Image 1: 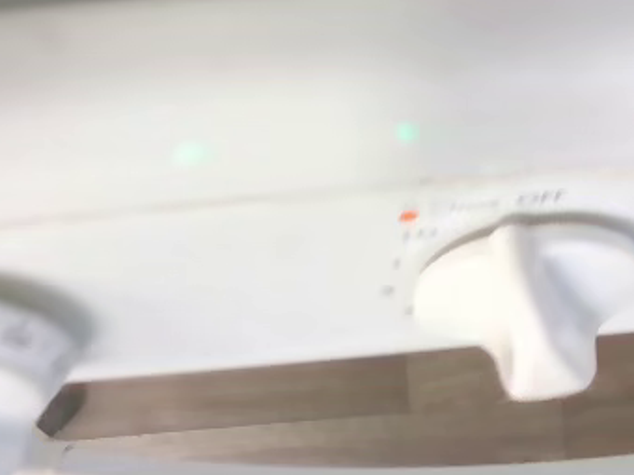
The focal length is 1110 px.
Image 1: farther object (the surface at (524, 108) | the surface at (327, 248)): the surface at (327, 248)
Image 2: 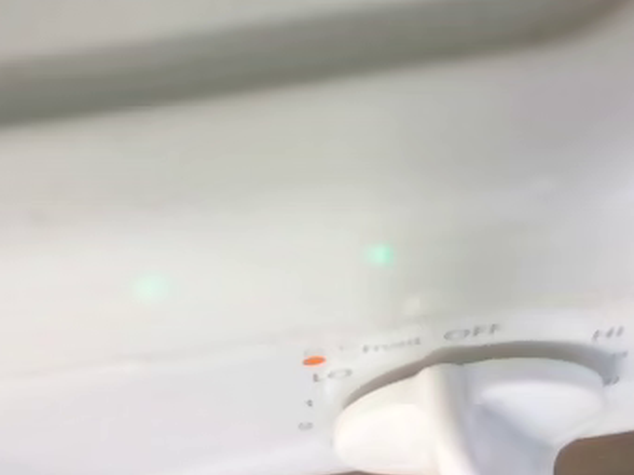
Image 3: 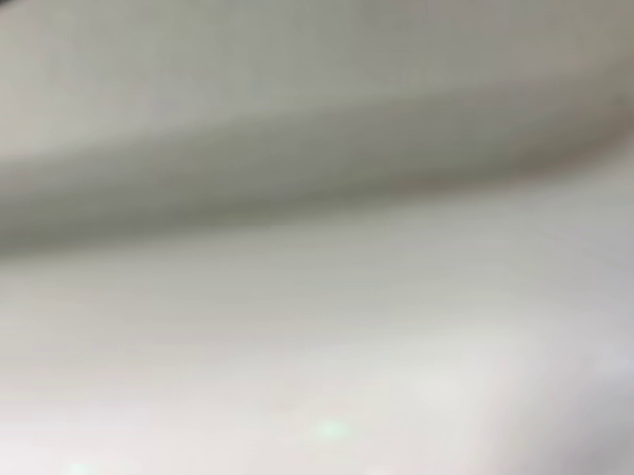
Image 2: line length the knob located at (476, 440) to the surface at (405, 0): 7.3cm
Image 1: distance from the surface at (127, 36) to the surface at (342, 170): 4.7cm
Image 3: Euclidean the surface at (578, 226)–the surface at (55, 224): 5.6cm
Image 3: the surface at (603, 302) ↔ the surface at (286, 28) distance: 4.7cm
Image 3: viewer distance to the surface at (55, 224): 12.1cm
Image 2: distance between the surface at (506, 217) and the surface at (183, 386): 6.3cm
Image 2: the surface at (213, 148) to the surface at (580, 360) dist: 8.6cm
